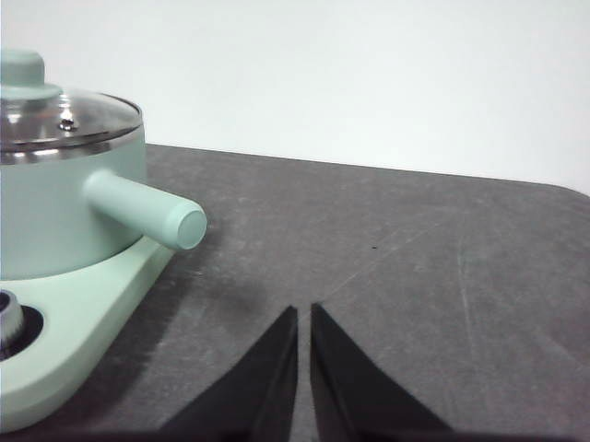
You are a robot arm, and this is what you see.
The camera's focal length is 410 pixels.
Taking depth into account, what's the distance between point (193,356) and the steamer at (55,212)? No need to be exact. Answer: 14cm
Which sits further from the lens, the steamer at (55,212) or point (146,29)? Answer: Point (146,29)
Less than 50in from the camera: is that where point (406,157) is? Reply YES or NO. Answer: YES
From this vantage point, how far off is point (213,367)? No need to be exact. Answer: 30cm
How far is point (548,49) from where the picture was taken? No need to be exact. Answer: 63cm
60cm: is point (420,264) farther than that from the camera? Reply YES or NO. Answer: NO
